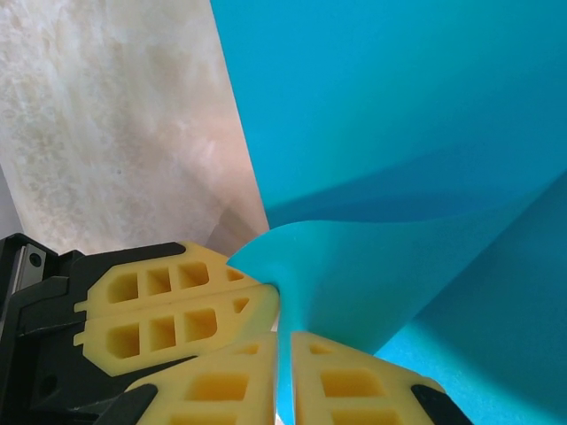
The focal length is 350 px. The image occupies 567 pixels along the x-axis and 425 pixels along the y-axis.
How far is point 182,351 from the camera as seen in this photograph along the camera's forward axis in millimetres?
107

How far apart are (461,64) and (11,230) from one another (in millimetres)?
668

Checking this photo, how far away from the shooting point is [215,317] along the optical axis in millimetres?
117

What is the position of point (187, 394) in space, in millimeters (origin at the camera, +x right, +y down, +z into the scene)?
(-18, 32, 63)

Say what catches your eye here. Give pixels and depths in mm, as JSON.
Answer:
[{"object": "paper", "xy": [399, 106], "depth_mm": 91}]

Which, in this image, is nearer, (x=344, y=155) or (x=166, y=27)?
(x=344, y=155)

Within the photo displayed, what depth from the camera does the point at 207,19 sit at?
4.79 inches

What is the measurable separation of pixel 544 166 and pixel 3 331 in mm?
154

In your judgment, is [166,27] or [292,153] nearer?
[292,153]

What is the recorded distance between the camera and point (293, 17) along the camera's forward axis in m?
0.10

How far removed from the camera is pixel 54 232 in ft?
1.27

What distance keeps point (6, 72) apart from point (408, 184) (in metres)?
0.40

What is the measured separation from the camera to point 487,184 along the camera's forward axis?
0.08 metres

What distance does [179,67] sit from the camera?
14.1 centimetres

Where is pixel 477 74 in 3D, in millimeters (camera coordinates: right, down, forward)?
(42, -31, 76)

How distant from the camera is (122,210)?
0.23 metres

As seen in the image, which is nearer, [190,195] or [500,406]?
[500,406]

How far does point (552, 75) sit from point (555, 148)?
1.5 cm
